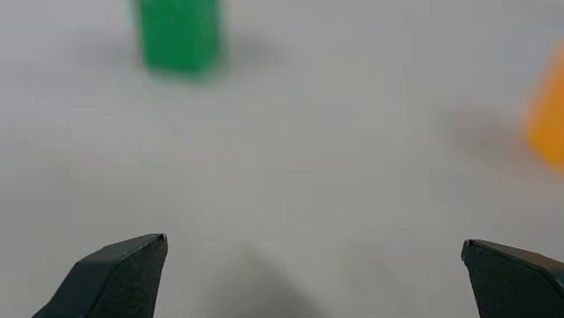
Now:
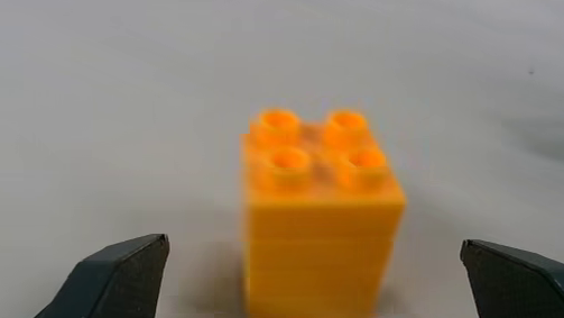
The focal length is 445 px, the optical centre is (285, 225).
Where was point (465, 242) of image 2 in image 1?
on the gripper
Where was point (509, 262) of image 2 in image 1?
on the gripper
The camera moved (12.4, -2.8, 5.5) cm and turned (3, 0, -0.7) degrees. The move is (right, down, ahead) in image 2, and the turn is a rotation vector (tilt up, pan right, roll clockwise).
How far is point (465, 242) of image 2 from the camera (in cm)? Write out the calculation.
Same point in image 1: it moves with the camera, so can't triangulate
Estimated depth ≈ 10.1 cm
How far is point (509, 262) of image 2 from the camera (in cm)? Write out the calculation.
Same point in image 1: it moves with the camera, so can't triangulate
Estimated depth ≈ 8.3 cm
